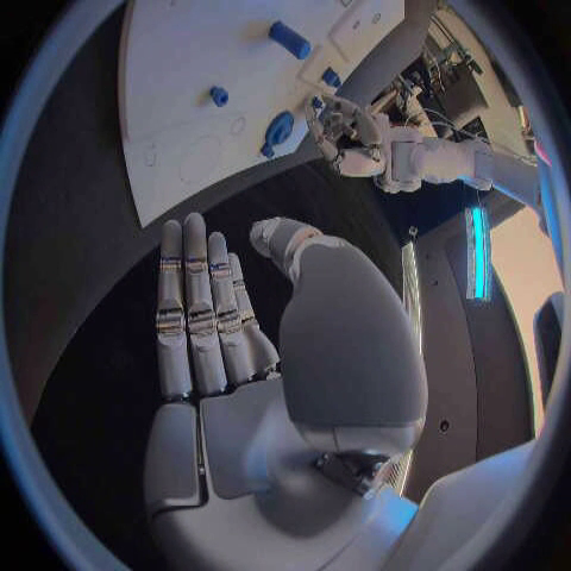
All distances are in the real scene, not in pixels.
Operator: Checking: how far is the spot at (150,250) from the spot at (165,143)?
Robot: About 16.7 cm, straight-line.
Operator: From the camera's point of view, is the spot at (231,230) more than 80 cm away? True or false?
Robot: False.
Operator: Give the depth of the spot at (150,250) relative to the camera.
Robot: Around 21.5 cm.
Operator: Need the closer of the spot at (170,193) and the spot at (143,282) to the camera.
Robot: The spot at (170,193) is the nearer one.
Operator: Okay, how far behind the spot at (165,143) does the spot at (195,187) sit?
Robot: Approximately 9.3 cm.
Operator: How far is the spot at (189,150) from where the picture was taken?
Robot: Approximately 14.0 cm.
